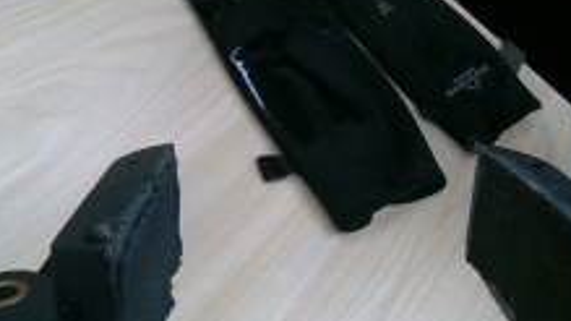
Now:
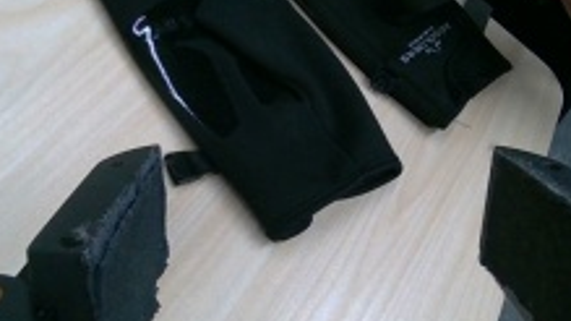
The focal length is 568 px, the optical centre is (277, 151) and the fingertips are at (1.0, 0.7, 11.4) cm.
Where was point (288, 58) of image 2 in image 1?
[353, 85]
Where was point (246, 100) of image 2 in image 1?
[321, 118]
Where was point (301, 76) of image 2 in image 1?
[363, 101]
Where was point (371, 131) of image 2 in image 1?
[421, 149]
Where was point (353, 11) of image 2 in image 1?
[407, 52]
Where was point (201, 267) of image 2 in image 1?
[285, 248]
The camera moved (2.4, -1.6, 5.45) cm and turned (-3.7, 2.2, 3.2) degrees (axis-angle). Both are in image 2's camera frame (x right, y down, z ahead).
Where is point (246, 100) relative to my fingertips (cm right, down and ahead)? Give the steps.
Match in image 1: (321, 118)
Lens distortion: small
Corrected for the turn = (321, 118) rotated by (3.7, -2.2, -3.2) degrees = (296, 79)
Parallax in x = 296 - 246 = 50 px
Pixels from centre = 296 - 277 = 19 px
Depth = (focal length * move right - pixels from centre * move ahead) / parallax = (568 * 2.4 - 19 * 5.45) / 50 = (1363.2 - 103.55) / 50 = 1259.65 / 50 = 25.2 cm
Right of the camera = (x - centre x) * depth / focal length = (246 - 277) * 25.2 / 568 = -1.4 cm
Down from the camera = (y - centre y) * depth / focal length = (100 - 151) * 25.2 / 568 = -2.3 cm
From the fingertips = (right, down, depth) - fingertips = (-1.4, -2.3, 25.2) - (1.0, 0.7, 11.4) = (-2.4, -3.0, 13.8) cm
Between the fingers? no
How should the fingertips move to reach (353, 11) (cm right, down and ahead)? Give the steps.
Match in image 1: (407, 52)
Lens distortion: small
Corrected for the turn = (407, 52) rotated by (3.7, -2.2, -3.2) degrees = (379, 8)
Parallax in x = 379 - 353 = 26 px
Pixels from centre = 379 - 277 = 102 px
Depth = (focal length * move right - pixels from centre * move ahead) / parallax = (568 * 2.4 - 102 * 5.45) / 26 = (1363.2 - 555.9) / 26 = 807.3 / 26 = 31.0 cm
Right of the camera = (x - centre x) * depth / focal length = (353 - 277) * 31.0 / 568 = 4.1 cm
Down from the camera = (y - centre y) * depth / focal length = (11 - 151) * 31.0 / 568 = -7.6 cm
From the fingertips = (right, down, depth) - fingertips = (4.1, -7.6, 31.0) - (1.0, 0.7, 11.4) = (3.1, -8.3, 19.6) cm
Between the fingers? no
